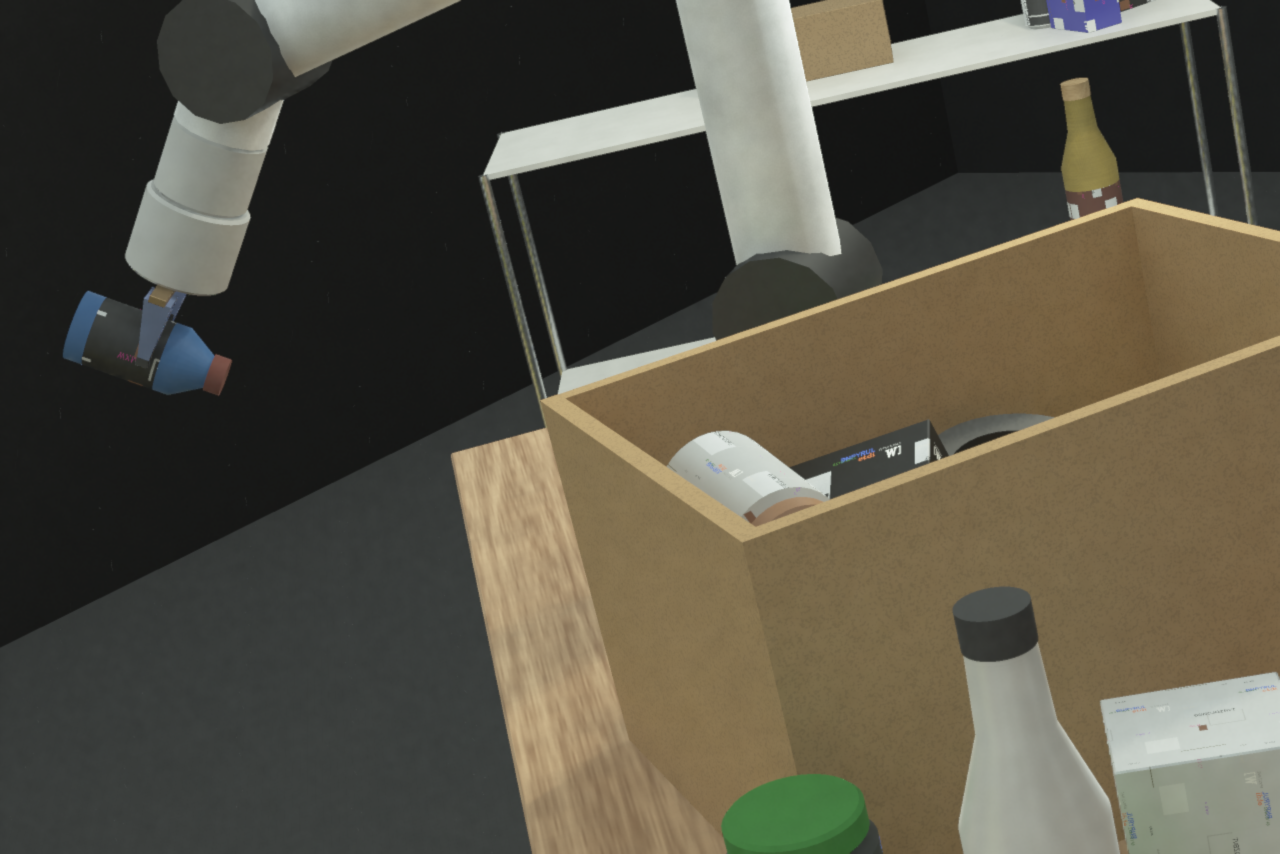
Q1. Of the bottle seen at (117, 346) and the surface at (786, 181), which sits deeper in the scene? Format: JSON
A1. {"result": "bottle seen at (117, 346)"}

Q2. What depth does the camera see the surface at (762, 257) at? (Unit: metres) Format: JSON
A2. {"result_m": 1.48}

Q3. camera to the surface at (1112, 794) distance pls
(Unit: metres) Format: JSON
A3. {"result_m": 1.09}

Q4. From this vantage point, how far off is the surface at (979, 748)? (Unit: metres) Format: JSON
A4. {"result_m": 0.85}

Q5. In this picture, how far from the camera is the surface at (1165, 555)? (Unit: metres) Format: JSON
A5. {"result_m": 1.07}

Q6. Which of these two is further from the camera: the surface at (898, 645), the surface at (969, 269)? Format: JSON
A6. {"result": "surface at (969, 269)"}

